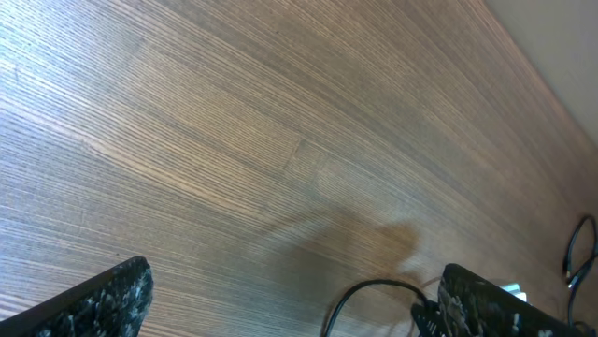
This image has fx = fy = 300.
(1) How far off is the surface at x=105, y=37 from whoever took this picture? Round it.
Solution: About 23 centimeters.
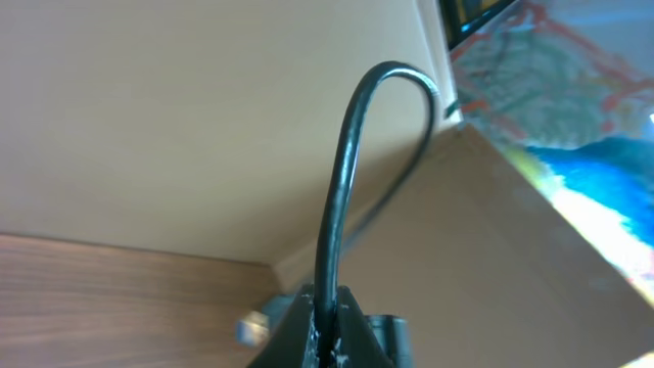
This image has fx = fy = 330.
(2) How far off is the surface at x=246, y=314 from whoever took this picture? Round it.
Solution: About 88 centimeters.
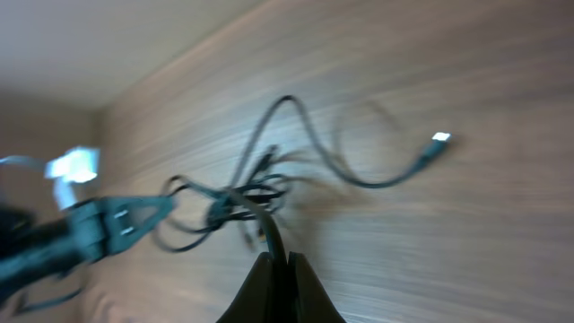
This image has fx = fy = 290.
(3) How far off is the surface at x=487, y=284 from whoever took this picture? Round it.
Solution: About 27 centimeters.
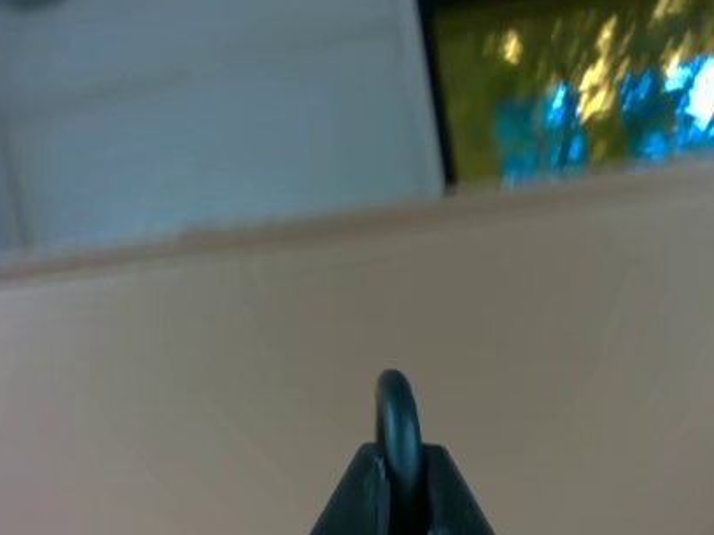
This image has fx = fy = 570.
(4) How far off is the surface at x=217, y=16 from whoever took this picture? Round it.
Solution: About 157 centimeters.
